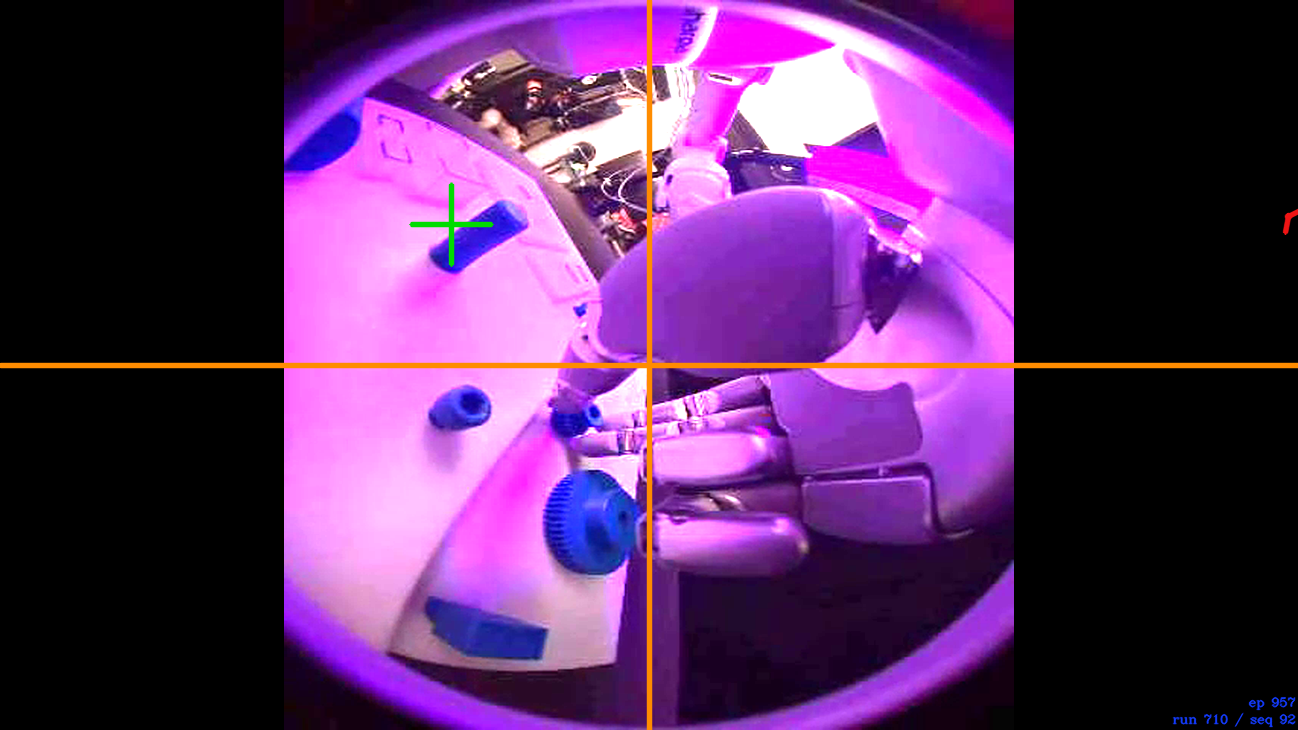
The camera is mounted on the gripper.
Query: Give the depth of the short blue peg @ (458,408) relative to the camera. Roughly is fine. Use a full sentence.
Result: From the look of it, the short blue peg @ (458,408) is 5 centimeters from the camera.
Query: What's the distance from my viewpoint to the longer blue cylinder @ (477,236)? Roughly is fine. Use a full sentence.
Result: The scene depth at the longer blue cylinder @ (477,236) is 6 centimeters.
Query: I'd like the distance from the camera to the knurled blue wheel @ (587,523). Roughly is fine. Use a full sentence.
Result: The camera sees the knurled blue wheel @ (587,523) at a depth of 9 centimeters.
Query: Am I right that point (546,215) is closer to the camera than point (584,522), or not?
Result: nope
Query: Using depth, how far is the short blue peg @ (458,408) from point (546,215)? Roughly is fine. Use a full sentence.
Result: Point (546,215) lies at a distance from the short blue peg @ (458,408) of about 29 centimeters.
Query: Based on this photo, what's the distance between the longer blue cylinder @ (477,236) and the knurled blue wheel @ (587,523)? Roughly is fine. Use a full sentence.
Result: The straight-line distance between the longer blue cylinder @ (477,236) and the knurled blue wheel @ (587,523) is 14 centimeters.
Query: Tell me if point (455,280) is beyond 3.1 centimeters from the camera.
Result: yep
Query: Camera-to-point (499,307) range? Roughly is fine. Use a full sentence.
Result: From where the picture was taken, point (499,307) is about 10 centimeters away.
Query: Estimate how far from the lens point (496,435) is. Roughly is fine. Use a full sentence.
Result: Relative to the camera, point (496,435) sits at a depth of 7 centimeters.
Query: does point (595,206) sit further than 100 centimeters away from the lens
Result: nope
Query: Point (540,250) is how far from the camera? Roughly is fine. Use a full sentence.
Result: The distance between the lens and point (540,250) is 17 centimeters.
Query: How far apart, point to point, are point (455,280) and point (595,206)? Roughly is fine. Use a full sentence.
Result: Point (455,280) and point (595,206) are 70 centimeters apart.
